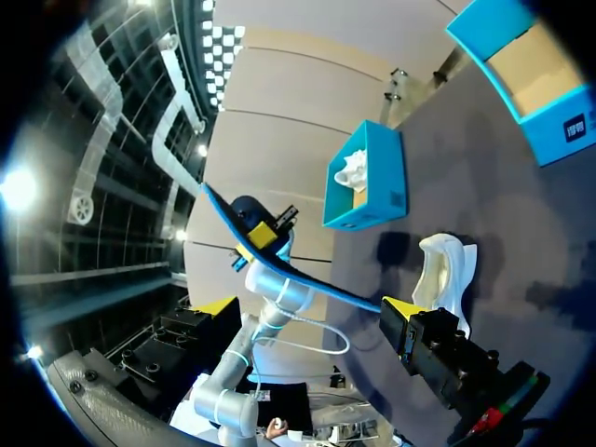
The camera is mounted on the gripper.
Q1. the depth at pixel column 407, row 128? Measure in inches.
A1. That's 21.1 in.

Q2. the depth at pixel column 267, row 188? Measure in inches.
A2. That's 76.5 in.

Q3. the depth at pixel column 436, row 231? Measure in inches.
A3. That's 15.9 in.

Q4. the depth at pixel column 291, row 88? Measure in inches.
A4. That's 67.2 in.

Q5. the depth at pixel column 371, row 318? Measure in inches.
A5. That's 23.9 in.

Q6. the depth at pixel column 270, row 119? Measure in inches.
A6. That's 71.2 in.

